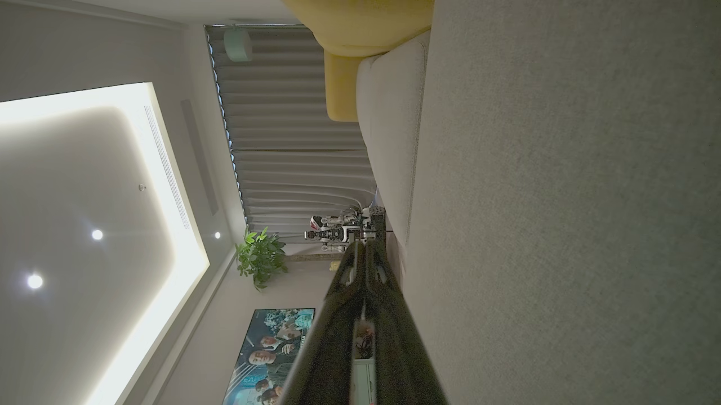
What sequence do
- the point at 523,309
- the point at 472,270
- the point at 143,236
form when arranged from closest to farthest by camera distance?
the point at 523,309 → the point at 472,270 → the point at 143,236

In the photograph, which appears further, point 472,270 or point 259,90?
point 259,90

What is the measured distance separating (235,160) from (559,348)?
4.351 metres

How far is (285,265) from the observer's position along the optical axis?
13.243 feet

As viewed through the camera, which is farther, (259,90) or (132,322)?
(259,90)

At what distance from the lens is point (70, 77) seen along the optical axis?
188.7 cm

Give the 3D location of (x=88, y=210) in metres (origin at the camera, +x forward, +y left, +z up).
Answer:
(2.171, 2.201, 0.129)

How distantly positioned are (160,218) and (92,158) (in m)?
0.996

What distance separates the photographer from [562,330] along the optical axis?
16.6 cm

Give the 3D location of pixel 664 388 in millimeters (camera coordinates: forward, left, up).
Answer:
(118, -139, -74)

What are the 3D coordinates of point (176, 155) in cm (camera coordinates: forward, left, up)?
(323.6, 218.0, 83.1)

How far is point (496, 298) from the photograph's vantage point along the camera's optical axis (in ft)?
0.742

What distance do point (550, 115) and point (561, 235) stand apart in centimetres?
7.2

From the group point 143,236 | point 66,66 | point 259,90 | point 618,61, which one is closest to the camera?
point 618,61

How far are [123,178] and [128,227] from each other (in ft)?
1.539

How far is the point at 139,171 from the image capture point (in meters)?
2.704

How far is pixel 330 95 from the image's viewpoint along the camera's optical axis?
8.981 feet

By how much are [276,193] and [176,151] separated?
1371mm

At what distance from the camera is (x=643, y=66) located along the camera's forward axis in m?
0.111

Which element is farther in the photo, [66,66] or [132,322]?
[132,322]

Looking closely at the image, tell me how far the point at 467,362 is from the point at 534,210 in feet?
0.591

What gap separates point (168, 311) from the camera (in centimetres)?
306.2

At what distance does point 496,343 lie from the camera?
23.0cm
